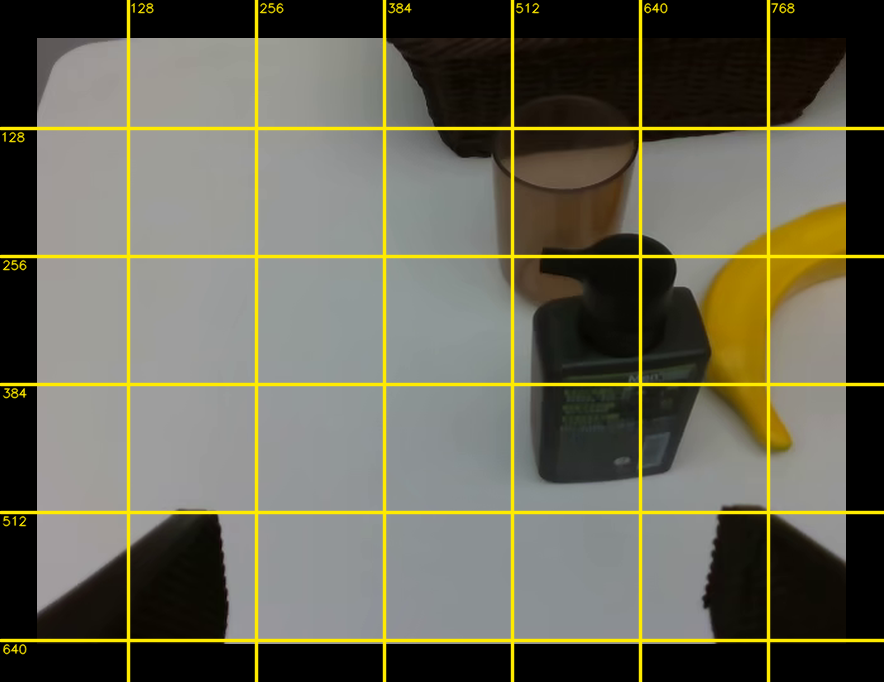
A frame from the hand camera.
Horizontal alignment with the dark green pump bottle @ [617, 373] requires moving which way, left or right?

Right

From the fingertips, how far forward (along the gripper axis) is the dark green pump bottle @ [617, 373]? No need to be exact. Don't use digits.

Five inches

